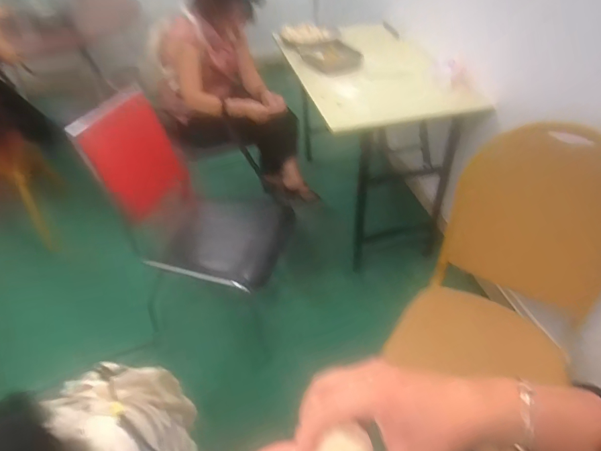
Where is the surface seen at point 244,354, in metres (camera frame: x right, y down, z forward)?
(-0.223, 0.519, 1.689)

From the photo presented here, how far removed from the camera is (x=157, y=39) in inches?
62.17

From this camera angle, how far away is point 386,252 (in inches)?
64.34

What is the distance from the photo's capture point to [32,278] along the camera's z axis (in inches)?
66.30

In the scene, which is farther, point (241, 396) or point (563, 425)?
point (241, 396)

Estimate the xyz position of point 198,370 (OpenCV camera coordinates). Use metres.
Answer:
(-0.395, 0.571, 1.655)

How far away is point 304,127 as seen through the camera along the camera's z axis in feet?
7.276

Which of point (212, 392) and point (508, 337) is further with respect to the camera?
point (212, 392)

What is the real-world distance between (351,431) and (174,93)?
1613mm

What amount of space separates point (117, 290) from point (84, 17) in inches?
57.59

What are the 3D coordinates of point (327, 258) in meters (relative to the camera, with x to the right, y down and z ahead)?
(0.116, 0.138, 1.716)

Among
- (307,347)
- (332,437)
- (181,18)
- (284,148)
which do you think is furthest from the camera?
(284,148)

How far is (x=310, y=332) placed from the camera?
170.3 cm

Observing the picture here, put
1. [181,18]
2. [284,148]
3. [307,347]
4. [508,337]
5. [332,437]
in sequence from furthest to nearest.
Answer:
[284,148] > [307,347] > [181,18] > [508,337] > [332,437]

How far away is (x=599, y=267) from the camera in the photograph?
104.8 centimetres

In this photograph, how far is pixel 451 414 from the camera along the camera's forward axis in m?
0.279

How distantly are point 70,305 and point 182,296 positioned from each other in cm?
40.7

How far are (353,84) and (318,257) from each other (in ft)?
2.291

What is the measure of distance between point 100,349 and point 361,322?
1002 millimetres

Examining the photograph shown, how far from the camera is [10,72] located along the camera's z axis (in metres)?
2.376

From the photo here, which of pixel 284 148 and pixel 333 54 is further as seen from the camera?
pixel 284 148

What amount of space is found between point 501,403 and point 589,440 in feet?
0.218

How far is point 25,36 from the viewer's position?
218.0 centimetres
